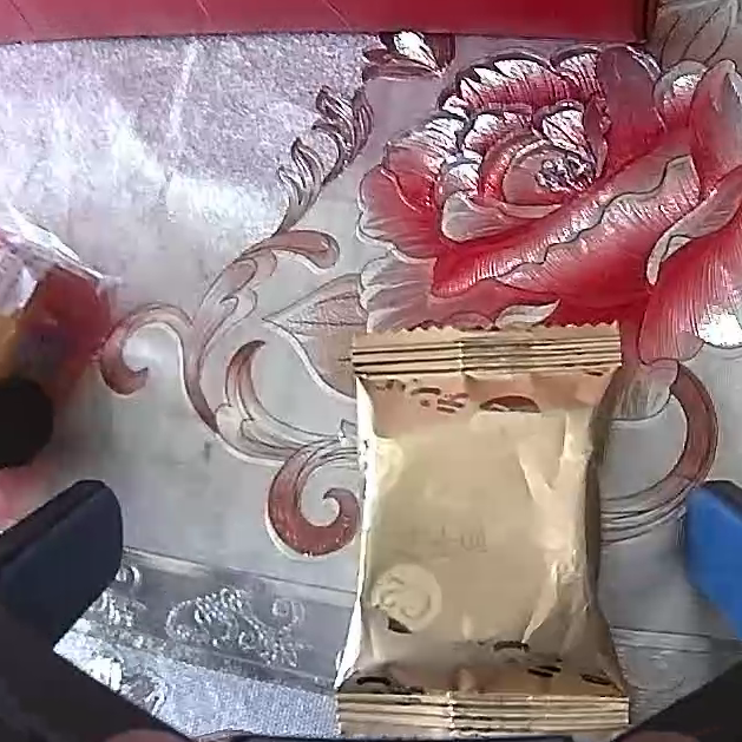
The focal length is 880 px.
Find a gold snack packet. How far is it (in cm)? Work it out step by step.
Location: (479, 532)
Opposite edges: (361, 532), (596, 530)
Size in pixels = √((596 − 361)² + (532 − 530)²) = 235 px
Physical size ≈ 4.1 cm
Distance = focal length × physical size ÷ size in pixels = 880 × 4.1 ÷ 235 = 15.4 cm
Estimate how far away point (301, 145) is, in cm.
20.4
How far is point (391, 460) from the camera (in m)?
0.156
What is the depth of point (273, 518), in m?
0.165
